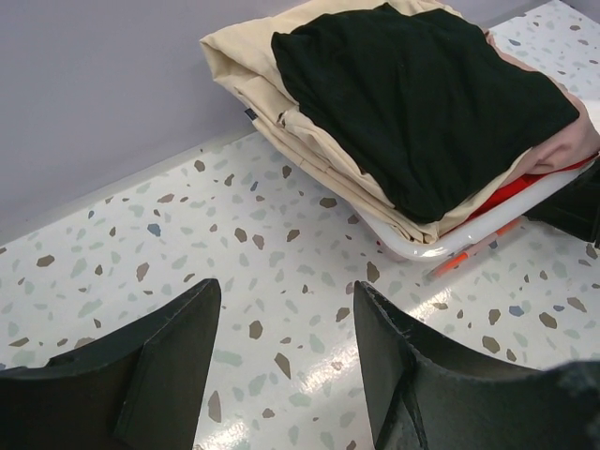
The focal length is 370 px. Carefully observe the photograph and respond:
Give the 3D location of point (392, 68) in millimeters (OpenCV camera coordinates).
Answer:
(86, -159, 363)

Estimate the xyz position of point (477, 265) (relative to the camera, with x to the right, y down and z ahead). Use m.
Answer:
(0.194, 0.043, 0.410)

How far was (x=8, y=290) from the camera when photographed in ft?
1.294

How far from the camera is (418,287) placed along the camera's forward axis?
0.398 meters

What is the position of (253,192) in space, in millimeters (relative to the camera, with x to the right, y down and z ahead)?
(-65, -44, 457)

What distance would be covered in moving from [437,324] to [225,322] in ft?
0.722

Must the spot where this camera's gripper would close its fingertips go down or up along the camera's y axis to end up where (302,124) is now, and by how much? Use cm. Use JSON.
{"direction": "up", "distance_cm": 11.1}

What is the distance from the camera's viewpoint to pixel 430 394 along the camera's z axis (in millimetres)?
60

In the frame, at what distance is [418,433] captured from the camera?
2.64 inches

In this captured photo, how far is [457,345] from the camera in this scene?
8.5 cm

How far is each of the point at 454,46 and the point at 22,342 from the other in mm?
536

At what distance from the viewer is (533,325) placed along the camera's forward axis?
1.239 feet

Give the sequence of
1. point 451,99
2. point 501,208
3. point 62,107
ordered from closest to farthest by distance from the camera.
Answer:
point 501,208 → point 451,99 → point 62,107

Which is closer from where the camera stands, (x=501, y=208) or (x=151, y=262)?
(x=501, y=208)

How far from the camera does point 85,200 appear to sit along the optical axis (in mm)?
458

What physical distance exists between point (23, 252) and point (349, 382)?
391mm

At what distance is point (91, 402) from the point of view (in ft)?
0.192

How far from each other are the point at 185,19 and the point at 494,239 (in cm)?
41.7

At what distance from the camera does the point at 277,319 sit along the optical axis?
380mm

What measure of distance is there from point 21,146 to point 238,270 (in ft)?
0.864

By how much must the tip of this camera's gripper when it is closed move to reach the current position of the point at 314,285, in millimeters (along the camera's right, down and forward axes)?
(17, 38, 251)

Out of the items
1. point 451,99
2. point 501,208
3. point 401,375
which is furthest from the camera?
point 451,99

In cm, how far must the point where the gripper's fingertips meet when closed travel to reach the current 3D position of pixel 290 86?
23.0

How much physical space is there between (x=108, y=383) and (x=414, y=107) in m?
0.346

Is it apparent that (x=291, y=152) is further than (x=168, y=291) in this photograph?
No

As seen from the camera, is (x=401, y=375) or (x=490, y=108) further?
(x=490, y=108)

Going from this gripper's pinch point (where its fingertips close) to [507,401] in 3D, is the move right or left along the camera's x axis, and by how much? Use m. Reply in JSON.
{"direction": "right", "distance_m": 0.032}
